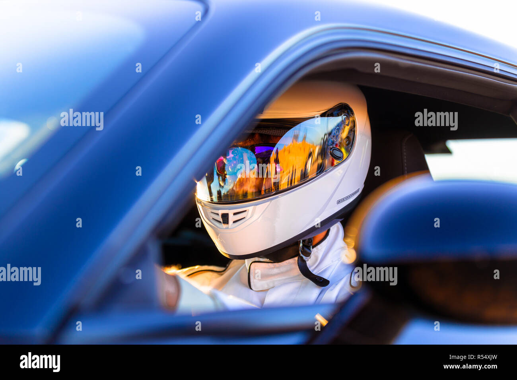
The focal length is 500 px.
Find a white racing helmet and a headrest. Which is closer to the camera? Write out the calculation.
White racing helmet: pixel (289, 170), depth: about 78.6 cm
Headrest: pixel (393, 157), depth: about 91.9 cm
Depths: 78.6 < 91.9
Closer to the camera: white racing helmet
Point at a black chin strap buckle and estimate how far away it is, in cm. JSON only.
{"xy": [304, 263], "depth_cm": 81.8}
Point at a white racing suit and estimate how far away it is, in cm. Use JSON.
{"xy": [278, 278], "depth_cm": 84.2}
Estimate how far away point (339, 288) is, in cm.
78.4
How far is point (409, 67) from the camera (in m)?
0.642
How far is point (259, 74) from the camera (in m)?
0.523
